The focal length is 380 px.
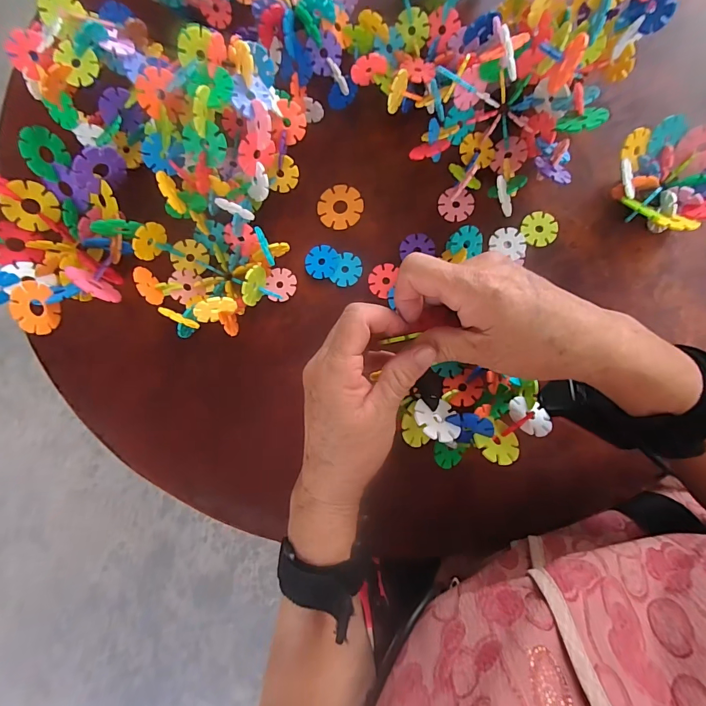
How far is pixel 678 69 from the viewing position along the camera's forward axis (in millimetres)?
349

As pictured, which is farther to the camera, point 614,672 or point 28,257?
point 28,257

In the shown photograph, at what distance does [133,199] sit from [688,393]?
450 mm

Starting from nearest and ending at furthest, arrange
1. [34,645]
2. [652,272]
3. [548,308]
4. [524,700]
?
1. [524,700]
2. [548,308]
3. [652,272]
4. [34,645]

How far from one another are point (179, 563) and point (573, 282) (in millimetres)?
981

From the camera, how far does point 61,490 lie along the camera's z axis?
3.076ft

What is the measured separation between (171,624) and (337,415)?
3.164ft

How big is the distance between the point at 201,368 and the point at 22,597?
99.4cm

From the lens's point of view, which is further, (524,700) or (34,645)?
(34,645)

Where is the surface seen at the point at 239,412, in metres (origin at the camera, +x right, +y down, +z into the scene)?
(-0.107, 0.056, 0.358)

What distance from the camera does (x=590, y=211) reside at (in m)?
0.339

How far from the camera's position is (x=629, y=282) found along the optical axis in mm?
327

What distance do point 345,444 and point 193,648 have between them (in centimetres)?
95.5

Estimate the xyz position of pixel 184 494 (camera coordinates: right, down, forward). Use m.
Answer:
(-0.152, 0.128, 0.344)

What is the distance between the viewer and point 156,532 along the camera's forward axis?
0.892 metres

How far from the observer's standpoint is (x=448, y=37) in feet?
1.125

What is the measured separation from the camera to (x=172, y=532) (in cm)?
88.8

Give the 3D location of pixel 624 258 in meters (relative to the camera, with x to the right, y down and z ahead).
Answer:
(0.237, -0.082, 0.331)

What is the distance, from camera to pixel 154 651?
2.818ft

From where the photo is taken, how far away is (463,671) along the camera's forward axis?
176mm

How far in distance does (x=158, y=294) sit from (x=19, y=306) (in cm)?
10.4

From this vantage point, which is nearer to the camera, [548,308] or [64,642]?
[548,308]

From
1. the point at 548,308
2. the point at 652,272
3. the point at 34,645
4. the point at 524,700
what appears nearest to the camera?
the point at 524,700
